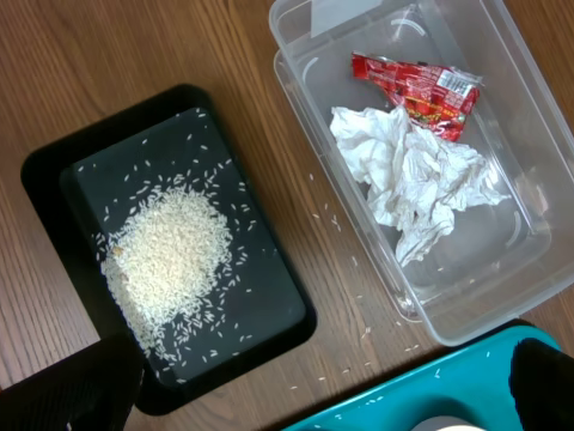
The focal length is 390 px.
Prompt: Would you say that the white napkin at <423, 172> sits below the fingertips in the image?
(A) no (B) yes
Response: A

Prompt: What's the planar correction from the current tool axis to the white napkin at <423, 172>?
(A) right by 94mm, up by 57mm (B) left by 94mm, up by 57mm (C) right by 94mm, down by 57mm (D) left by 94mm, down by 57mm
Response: C

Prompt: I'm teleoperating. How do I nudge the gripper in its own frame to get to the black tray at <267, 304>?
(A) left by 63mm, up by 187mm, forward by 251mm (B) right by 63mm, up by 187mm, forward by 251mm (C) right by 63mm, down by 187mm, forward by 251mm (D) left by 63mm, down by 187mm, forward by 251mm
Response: D

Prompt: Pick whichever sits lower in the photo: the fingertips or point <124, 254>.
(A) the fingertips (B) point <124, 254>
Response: A

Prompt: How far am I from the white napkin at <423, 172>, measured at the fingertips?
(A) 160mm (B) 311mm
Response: B

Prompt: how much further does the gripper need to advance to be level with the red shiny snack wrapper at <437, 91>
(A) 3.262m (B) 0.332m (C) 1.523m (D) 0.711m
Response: B

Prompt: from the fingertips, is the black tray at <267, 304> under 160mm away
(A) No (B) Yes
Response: A

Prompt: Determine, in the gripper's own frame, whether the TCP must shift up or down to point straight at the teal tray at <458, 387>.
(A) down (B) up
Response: A

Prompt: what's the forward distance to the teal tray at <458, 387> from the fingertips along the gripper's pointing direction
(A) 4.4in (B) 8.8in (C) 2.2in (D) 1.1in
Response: B

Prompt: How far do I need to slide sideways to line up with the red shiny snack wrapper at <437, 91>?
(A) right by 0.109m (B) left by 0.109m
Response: A

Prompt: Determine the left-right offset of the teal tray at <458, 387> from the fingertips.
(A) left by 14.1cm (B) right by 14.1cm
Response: B

